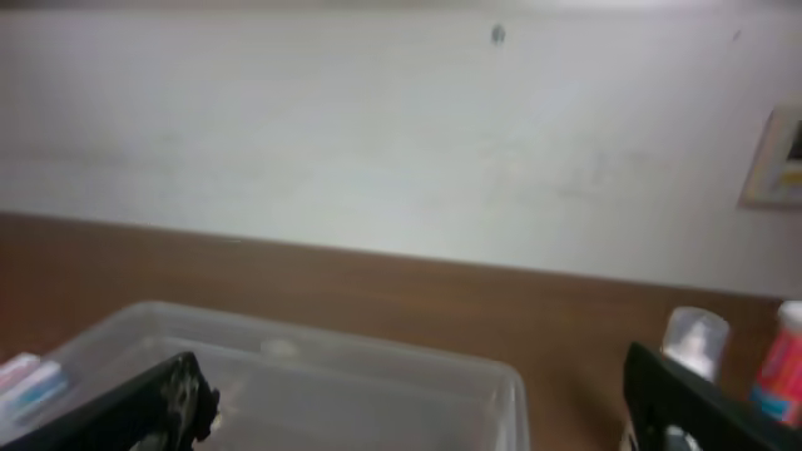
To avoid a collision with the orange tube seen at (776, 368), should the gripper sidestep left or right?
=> Left.
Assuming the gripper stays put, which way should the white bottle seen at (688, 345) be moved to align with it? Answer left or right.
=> Left.
